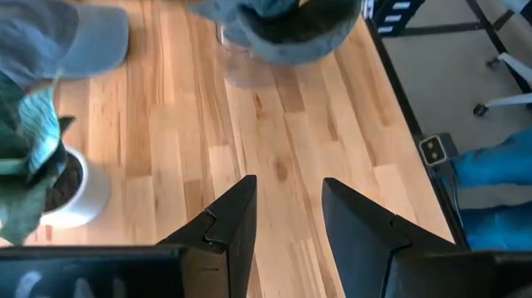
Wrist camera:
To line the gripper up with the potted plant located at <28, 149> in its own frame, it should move 0.252 meters to the left and 0.048 meters down.
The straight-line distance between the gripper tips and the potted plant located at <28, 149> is 0.304 meters.
